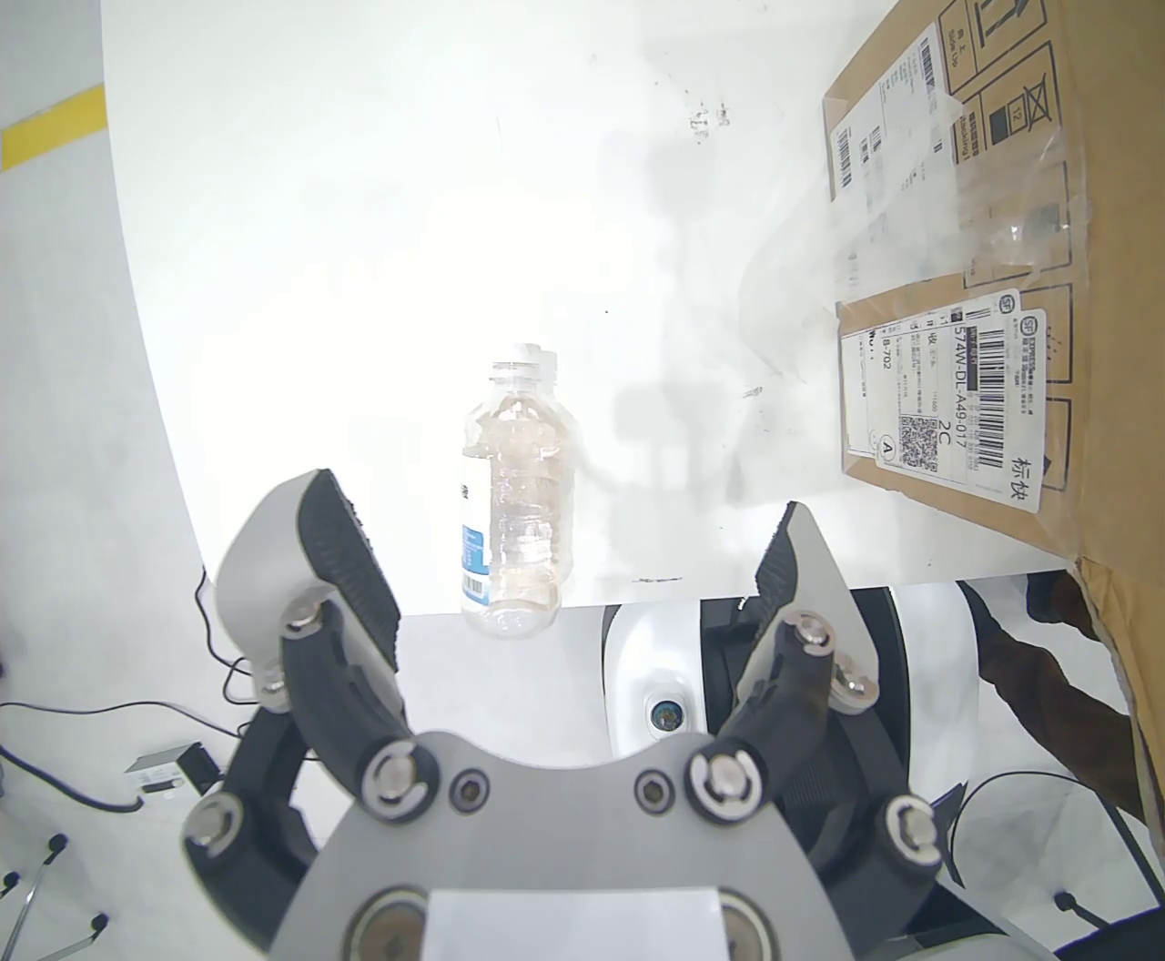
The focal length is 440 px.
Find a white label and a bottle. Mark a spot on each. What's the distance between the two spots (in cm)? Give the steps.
White label: pixel (957, 391), depth ≈ 18.6 cm
Bottle: pixel (515, 465), depth ≈ 26.9 cm
Gap in the image plane ≈ 20.9 cm
Depth gap = 26.9 - 18.6 = 8.3 cm
Total distance = √(gap in the image plane² + depth gap²) = √(20.9² + 8.3²) = 22.5 cm
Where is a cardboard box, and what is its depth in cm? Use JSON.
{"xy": [1021, 228], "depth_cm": 14.2}
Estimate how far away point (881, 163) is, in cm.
22.1
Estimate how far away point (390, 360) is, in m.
0.299
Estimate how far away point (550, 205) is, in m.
0.273
